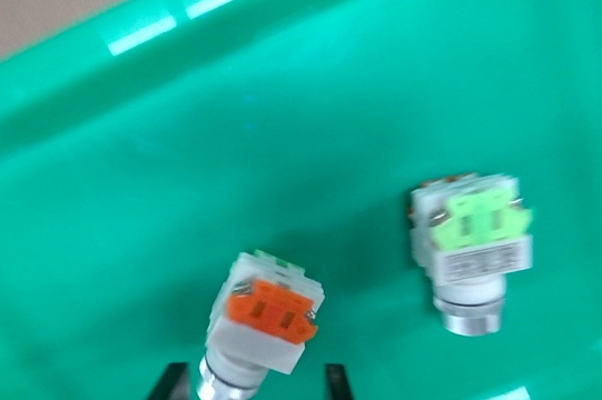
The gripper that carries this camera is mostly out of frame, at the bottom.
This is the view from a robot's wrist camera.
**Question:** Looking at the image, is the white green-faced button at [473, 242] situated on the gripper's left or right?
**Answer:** Right

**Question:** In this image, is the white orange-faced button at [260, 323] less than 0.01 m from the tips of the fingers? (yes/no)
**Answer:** No

